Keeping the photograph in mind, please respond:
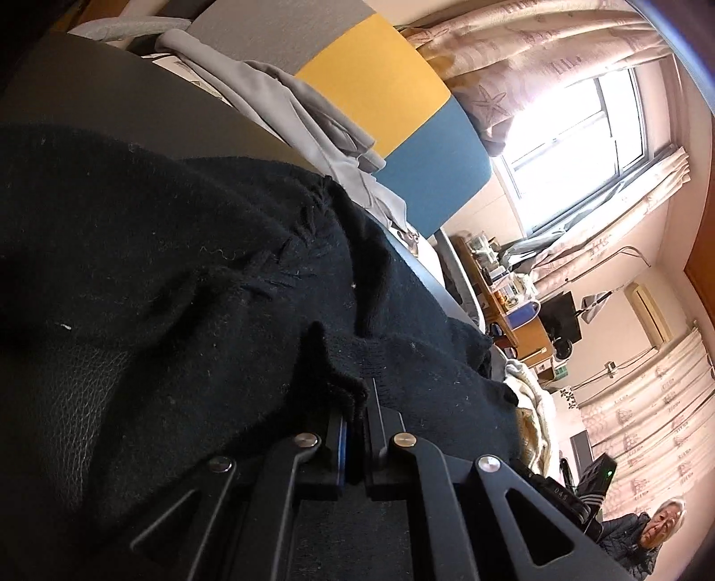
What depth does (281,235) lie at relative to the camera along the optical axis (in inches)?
6.16

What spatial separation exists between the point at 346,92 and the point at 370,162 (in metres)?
0.237

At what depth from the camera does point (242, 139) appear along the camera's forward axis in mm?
202

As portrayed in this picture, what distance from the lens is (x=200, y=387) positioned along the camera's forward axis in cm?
8.4

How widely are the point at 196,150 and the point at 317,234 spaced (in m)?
0.112

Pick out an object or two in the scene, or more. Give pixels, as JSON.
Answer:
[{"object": "person", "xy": [647, 536]}, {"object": "cluttered desk", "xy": [513, 304]}, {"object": "dark table", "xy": [85, 393]}, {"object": "black knitted garment", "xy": [214, 267]}]

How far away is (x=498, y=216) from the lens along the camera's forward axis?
168.5cm

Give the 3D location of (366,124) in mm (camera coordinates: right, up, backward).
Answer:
(43, 544, -668)

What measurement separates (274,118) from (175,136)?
41.5 centimetres

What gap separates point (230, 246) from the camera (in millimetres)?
132

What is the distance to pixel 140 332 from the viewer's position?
3.01 inches

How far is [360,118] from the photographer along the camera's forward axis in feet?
2.141

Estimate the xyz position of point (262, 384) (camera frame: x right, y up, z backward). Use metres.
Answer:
(-0.037, -0.030, -0.105)

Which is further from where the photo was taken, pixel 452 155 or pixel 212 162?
pixel 452 155

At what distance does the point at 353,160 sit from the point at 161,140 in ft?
2.007

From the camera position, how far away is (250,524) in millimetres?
43

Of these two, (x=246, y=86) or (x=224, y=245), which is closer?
(x=224, y=245)

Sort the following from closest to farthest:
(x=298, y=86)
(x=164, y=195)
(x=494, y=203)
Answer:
(x=164, y=195) < (x=298, y=86) < (x=494, y=203)
